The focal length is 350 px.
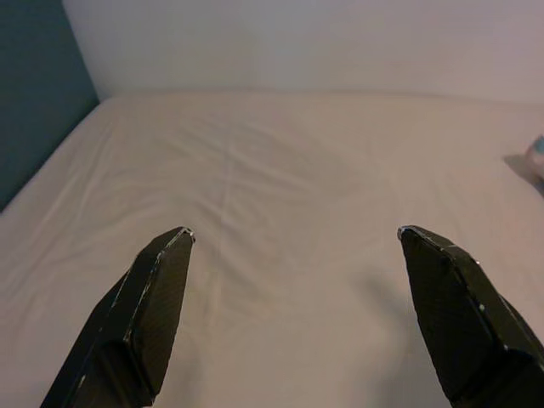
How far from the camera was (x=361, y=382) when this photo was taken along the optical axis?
35.2cm

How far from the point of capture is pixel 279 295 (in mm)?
432

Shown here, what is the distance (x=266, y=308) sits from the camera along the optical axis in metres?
0.419

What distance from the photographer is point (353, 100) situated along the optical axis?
2.703 feet

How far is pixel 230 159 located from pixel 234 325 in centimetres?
33.4

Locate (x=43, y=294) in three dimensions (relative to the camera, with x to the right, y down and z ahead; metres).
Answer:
(-0.301, 0.120, 0.449)

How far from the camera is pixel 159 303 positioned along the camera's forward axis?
8.0cm

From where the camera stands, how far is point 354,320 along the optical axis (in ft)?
1.314

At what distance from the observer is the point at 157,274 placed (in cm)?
8.1

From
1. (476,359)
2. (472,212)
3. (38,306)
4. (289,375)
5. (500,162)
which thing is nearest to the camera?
(476,359)

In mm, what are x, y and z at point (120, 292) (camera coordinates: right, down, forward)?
(-34, 20, 76)

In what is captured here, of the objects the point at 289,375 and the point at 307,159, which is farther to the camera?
the point at 307,159

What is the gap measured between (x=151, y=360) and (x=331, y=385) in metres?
0.327

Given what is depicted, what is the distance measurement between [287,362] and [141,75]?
0.747 meters

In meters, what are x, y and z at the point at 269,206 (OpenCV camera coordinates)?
(-0.009, 0.005, 0.548)

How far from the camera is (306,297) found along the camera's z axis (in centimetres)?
42.7

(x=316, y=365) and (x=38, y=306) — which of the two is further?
(x=38, y=306)

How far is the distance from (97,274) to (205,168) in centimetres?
25.6

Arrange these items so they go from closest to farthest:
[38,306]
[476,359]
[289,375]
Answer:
[476,359] → [289,375] → [38,306]

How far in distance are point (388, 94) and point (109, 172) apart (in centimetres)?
65.6

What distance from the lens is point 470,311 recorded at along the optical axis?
0.240 ft

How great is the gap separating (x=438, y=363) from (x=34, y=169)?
0.750m
